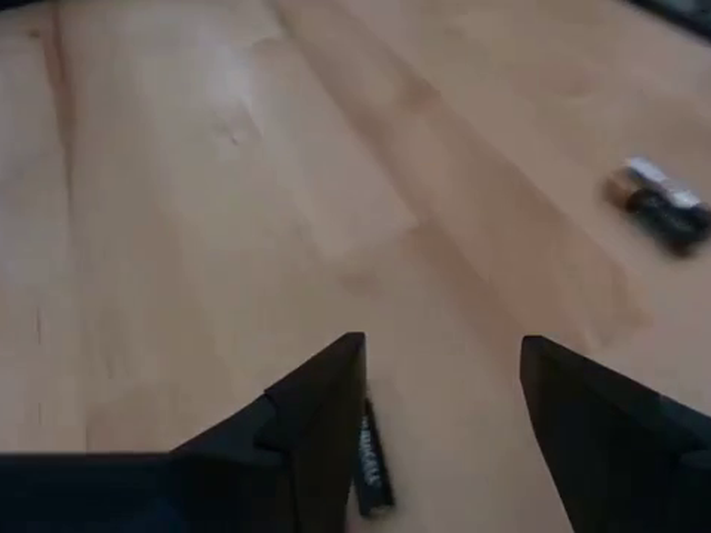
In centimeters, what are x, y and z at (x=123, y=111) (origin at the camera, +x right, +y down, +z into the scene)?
(-12.5, -8.4, 27.0)

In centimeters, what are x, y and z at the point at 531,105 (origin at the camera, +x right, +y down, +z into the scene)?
(8.7, -8.0, 23.1)

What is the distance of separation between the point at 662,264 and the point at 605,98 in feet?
0.346

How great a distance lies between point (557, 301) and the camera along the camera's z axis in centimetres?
16.0

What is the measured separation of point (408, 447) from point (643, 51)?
0.250 m

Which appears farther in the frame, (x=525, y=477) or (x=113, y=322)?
(x=113, y=322)

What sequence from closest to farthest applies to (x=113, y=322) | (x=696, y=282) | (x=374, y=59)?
(x=696, y=282) → (x=113, y=322) → (x=374, y=59)

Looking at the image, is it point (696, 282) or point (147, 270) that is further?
point (147, 270)

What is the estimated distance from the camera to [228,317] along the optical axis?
0.175 metres

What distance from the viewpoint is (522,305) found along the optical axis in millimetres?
161

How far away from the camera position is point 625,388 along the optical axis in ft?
0.238

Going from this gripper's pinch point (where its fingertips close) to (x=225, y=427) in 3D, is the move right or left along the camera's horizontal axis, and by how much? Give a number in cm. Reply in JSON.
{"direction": "left", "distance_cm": 3.7}

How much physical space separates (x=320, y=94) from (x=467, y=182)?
0.103m

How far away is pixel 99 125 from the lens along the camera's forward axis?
264 millimetres

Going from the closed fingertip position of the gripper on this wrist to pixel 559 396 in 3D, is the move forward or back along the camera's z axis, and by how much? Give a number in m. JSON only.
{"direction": "back", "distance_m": 0.026}

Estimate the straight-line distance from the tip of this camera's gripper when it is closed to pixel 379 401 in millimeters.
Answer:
47

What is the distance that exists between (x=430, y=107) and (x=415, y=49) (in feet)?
0.193

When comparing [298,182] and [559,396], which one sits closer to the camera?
[559,396]

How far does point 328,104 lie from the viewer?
0.823ft

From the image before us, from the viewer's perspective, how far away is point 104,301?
0.616ft

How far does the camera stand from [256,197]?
0.698 ft

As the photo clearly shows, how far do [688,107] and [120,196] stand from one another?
26.9cm

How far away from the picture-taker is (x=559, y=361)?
8.5 cm

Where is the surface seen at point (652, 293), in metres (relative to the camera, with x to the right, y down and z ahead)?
(0.103, 0.009, 0.157)

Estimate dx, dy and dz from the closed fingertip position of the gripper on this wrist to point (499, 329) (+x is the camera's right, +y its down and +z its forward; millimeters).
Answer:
(29, 1, 49)

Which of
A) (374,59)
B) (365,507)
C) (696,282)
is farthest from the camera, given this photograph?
(374,59)

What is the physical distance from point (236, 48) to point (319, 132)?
0.357 feet
